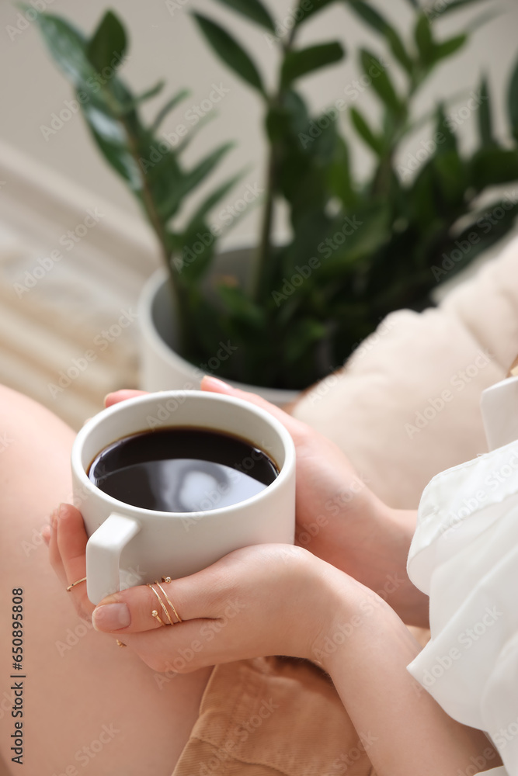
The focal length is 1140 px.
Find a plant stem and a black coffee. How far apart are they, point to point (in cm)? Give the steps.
Plant stem: at (270, 199), depth ≈ 86.7 cm
Black coffee: at (182, 469), depth ≈ 48.3 cm
Offset in the image plane ≈ 18.4 cm
Depth offset = 86.7 - 48.3 = 38.4 cm
Distance = √(offset in the image plane² + depth offset²) = √(18.4² + 38.4²) = 42.6 cm
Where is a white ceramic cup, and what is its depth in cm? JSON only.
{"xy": [177, 533], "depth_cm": 43.6}
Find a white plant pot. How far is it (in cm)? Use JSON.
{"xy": [166, 344], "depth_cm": 96.7}
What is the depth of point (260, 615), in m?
0.472
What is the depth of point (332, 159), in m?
0.871
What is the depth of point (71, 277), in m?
1.279
